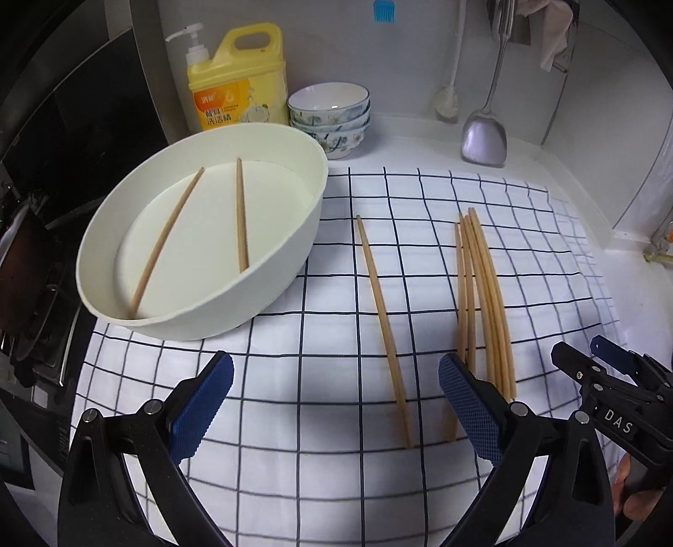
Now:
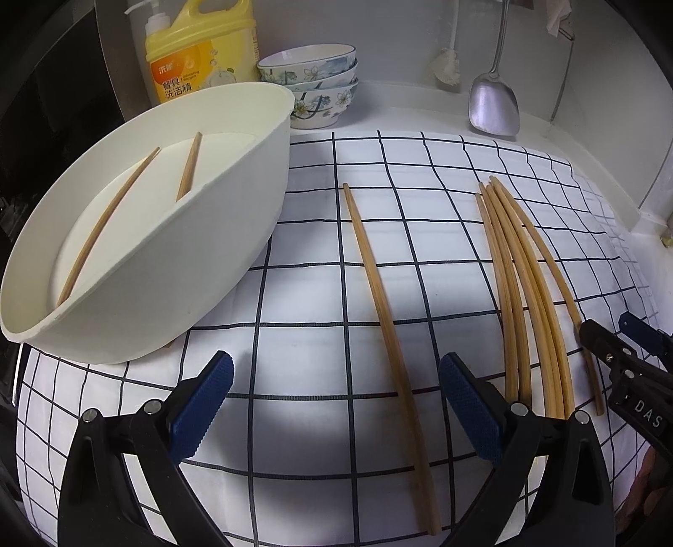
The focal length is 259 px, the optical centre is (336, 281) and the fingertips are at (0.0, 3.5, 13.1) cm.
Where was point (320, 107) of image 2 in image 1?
[339, 145]
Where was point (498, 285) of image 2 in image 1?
[459, 293]
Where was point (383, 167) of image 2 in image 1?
[386, 200]
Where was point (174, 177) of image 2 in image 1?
[227, 200]
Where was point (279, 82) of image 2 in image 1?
[307, 122]
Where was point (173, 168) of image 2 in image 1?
[223, 191]
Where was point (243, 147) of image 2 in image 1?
[281, 181]
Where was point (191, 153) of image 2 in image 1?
[238, 180]
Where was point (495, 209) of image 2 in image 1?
[467, 236]
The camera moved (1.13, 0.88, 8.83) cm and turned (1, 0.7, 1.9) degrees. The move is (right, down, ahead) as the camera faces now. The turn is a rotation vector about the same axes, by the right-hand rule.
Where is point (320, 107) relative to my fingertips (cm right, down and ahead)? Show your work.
In image 1: (339, 145)
Lens distortion: too large to triangulate
Estimated depth ~ 23.8 cm
Right of the camera ~ -1.8 cm
Down from the camera ~ -19.2 cm
Offset = (right, down, depth) - fingertips = (-1.8, -19.2, 23.8) - (0.0, 3.5, 13.1) = (-1.8, -22.7, 10.7) cm
Between the fingers? no
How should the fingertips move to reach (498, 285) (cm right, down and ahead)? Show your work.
In image 1: (459, 293)
Lens distortion: too large to triangulate
Estimated depth ~ 14.6 cm
Right of the camera ~ 10.6 cm
Down from the camera ~ 0.3 cm
Offset = (right, down, depth) - fingertips = (10.6, 0.3, 14.6) - (0.0, 3.5, 13.1) = (10.6, -3.2, 1.5) cm
Between the fingers? no
